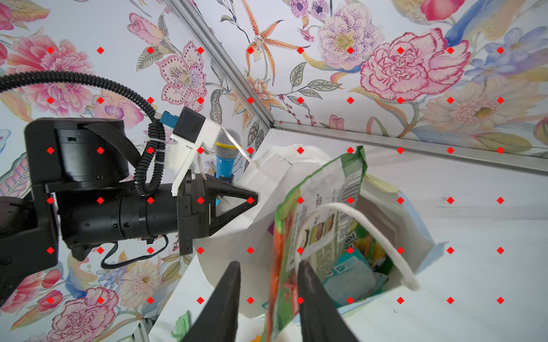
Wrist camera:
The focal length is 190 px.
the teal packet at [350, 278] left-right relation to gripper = right
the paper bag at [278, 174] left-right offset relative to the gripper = right by 2.0 cm
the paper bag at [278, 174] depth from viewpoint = 27.9 cm
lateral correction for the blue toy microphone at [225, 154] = left by 7.0 cm
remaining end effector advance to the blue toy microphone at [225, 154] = 25.4 cm
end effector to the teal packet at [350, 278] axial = 8.9 cm
